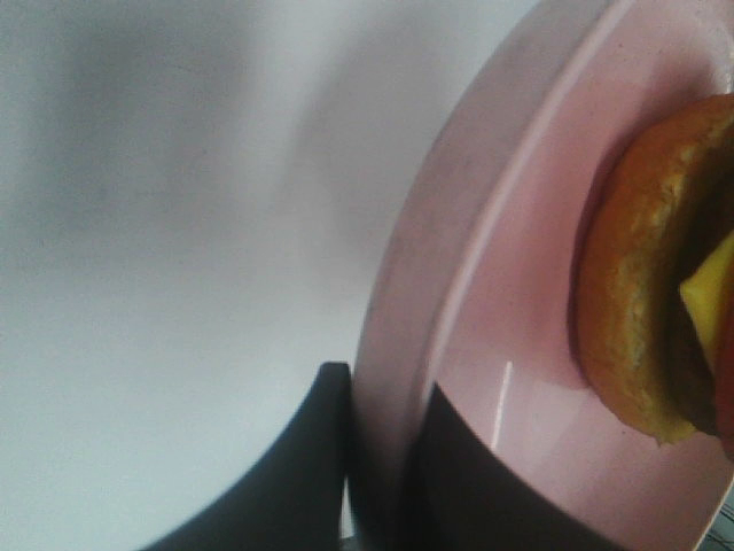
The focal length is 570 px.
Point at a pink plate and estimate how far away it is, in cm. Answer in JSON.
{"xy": [505, 344], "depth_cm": 14.9}
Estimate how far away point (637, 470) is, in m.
0.195
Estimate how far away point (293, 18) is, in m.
0.181
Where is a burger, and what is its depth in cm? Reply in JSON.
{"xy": [654, 276], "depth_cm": 14.9}
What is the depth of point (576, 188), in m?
0.152
